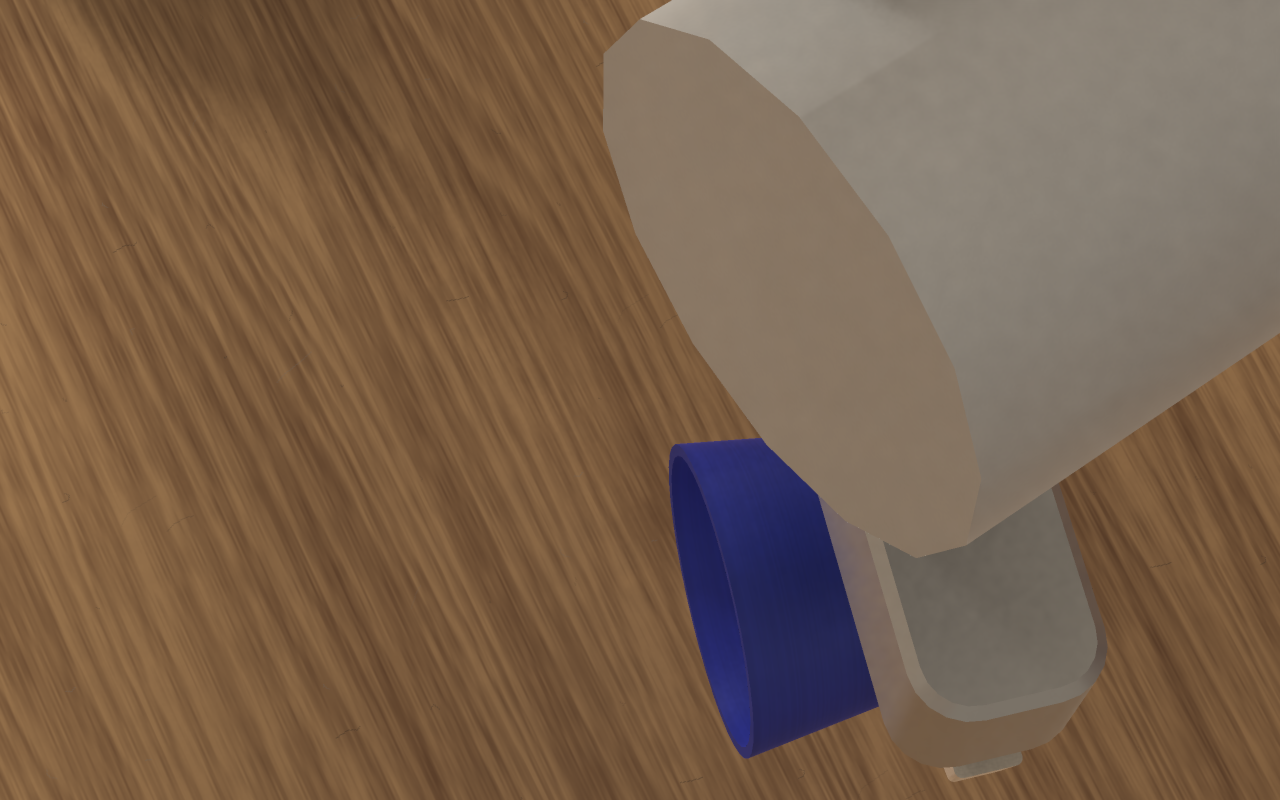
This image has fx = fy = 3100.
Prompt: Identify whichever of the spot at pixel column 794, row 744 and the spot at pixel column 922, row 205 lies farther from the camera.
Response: The spot at pixel column 794, row 744.

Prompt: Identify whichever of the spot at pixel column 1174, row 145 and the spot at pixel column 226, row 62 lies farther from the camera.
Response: The spot at pixel column 226, row 62.

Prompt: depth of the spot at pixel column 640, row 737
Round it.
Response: About 90 cm.

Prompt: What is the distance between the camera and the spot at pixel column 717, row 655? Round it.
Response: About 83 cm.

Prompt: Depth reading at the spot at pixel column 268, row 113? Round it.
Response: About 94 cm.

